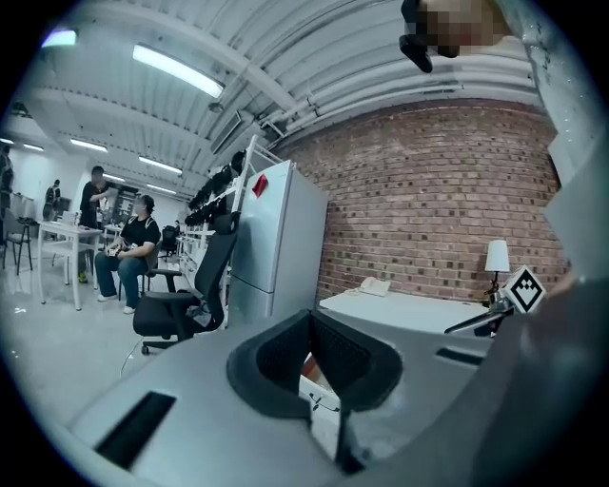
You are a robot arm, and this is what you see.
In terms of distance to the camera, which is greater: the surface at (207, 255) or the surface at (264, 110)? the surface at (264, 110)
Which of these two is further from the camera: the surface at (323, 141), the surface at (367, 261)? the surface at (323, 141)
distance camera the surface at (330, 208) 131.7 cm
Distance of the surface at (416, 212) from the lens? 87.2 cm
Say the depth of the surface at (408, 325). 38.7 cm
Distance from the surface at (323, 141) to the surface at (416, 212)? 131.7 cm
